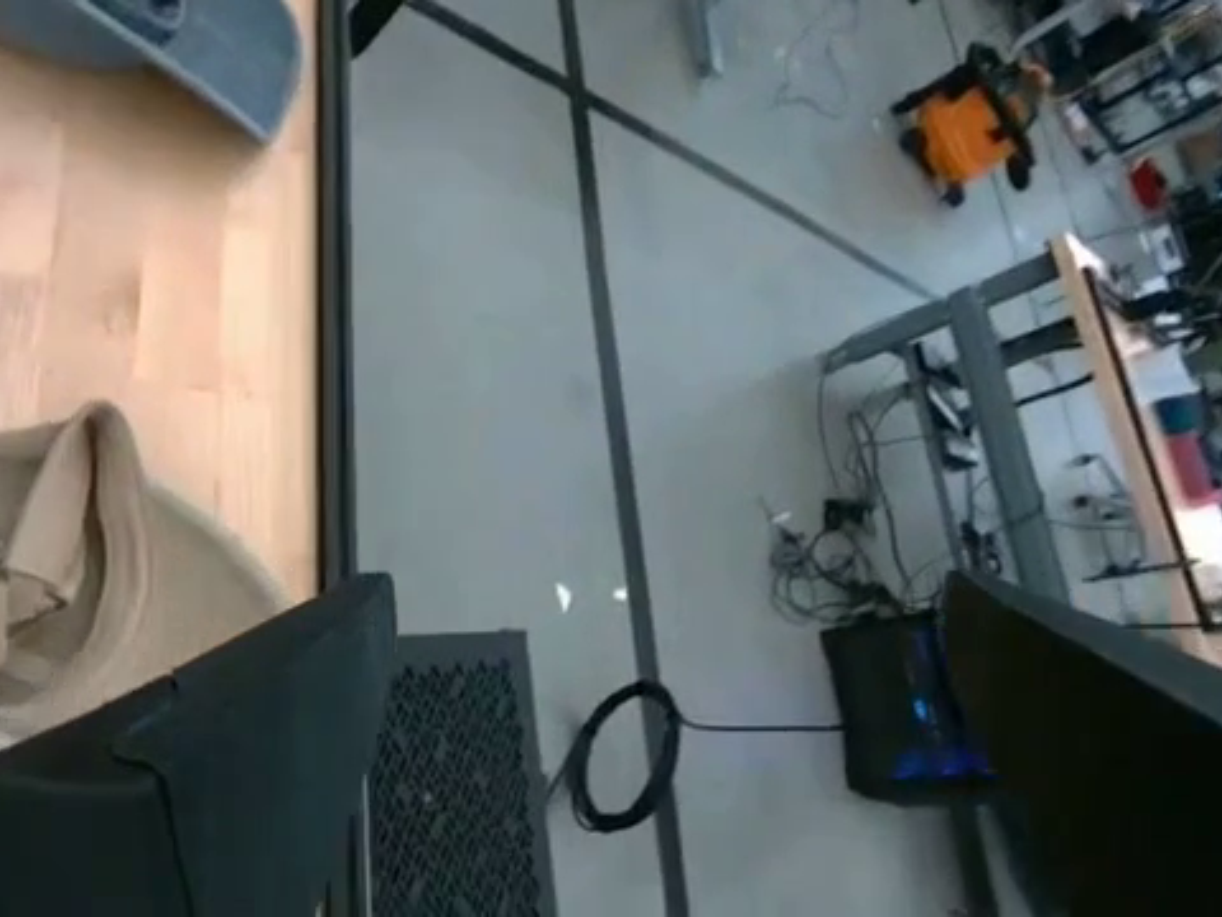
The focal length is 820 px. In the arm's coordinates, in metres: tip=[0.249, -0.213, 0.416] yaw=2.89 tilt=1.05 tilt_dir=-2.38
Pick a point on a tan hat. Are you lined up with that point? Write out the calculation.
Tan hat: pixel (39, 526)
Spot straight below the gripper: (9, 794)
Error right in the picture: about -0.027 m, ignoring height (the point only appears right of the landing spot because of the viewpoint)
Error up in the picture: about 0.117 m
Picture right, in the arm's axes = (cos(yaw), sin(yaw)) = (cos(2.89), sin(2.89)) = (-0.969, 0.249)
Picture up, in the arm's axes = (-sin(yaw), cos(yaw)) = (-0.249, -0.969)
Move = error right * picture right + error up * picture up = -0.027 * (-0.969, 0.249) + 0.117 * (-0.249, -0.969) = (-0.003, -0.120) m
Goal = tip + move = (0.249, -0.213) + (-0.003, -0.120) = (0.246, -0.333) m
Length of the move = sqrt((-0.003)^2 + (-0.120)^2) = 0.120 m
Lined up (within 0.02 m)? 0.120 >= 0.02, so no
